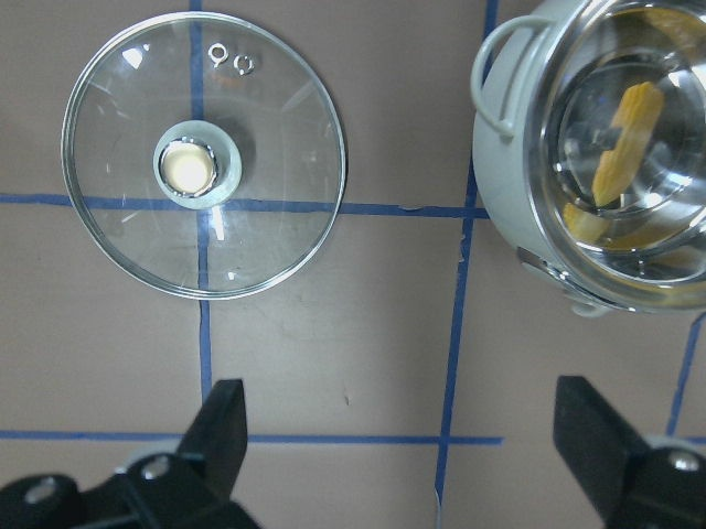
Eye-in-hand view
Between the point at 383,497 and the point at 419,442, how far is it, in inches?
2.9in
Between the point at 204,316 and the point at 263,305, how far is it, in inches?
2.2in
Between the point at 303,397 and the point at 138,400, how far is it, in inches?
6.3in
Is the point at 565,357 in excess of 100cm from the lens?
no
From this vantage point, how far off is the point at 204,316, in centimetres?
48.3cm
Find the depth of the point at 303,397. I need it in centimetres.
50.8cm
